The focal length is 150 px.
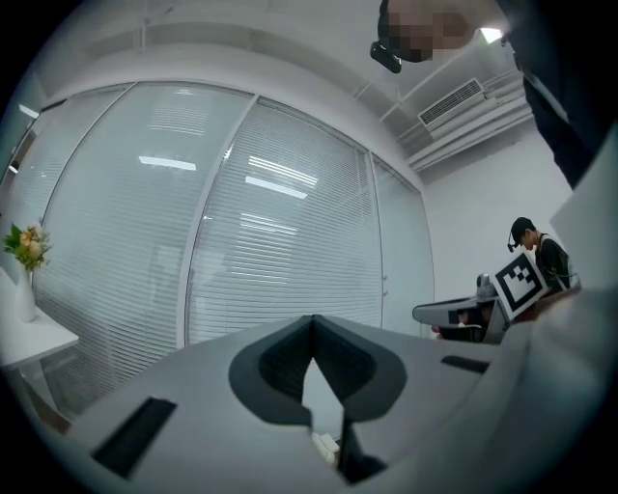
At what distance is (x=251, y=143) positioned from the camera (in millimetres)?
573

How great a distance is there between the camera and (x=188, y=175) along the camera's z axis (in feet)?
1.43

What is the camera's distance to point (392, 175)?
3.404 ft

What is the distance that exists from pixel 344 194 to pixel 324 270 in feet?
1.44

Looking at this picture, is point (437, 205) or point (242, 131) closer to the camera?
point (242, 131)

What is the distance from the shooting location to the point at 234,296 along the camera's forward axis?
19.36 inches

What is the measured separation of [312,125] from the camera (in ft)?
2.46

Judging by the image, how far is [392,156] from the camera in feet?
3.44

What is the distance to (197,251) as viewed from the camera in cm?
44.9

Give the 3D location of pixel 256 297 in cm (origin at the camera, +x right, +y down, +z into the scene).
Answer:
(-20.6, 20.0, 52.7)

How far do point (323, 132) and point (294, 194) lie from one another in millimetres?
520

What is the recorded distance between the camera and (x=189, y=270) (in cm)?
42.6

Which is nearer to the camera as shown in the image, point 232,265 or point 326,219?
point 232,265

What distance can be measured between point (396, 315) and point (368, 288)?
0.35m

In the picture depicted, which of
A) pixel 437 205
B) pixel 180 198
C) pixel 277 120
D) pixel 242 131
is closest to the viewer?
pixel 180 198

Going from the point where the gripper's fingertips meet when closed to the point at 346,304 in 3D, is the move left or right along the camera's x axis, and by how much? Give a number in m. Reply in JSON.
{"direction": "right", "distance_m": 0.179}

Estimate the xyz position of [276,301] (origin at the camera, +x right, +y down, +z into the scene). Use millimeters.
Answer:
(-133, 225, 560)

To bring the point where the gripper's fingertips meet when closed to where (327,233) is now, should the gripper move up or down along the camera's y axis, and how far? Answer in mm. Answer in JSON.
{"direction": "up", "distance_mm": 117}

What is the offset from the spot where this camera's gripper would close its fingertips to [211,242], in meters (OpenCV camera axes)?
(-0.366, -0.066, 0.367)

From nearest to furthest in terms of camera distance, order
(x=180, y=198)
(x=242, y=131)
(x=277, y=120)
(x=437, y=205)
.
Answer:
(x=180, y=198), (x=242, y=131), (x=277, y=120), (x=437, y=205)

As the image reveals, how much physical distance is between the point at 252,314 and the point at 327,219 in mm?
541

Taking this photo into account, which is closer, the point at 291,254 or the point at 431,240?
the point at 291,254

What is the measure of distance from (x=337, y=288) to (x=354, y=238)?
28.2 cm

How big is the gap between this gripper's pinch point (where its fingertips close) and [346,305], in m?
0.67

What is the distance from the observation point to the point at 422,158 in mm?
1203

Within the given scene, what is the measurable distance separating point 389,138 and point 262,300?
1.68 metres

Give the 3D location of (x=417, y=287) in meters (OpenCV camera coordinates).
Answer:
(0.875, 0.333, 1.000)
